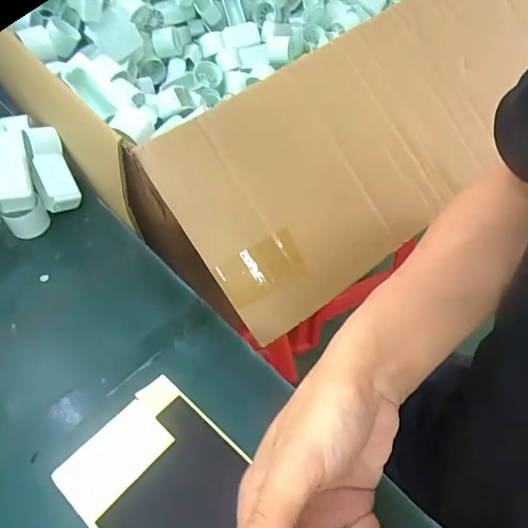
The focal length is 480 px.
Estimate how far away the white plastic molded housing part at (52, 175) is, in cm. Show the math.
Opposite edges: (33, 127), (66, 211)
True span ≈ 9.5 cm
Span in the image = √((66 − 33)² + (211 − 127)²) = 90 px
Depth = focal length × true span / span in the image = 480 × 9.5 / 90 = 50.7 cm
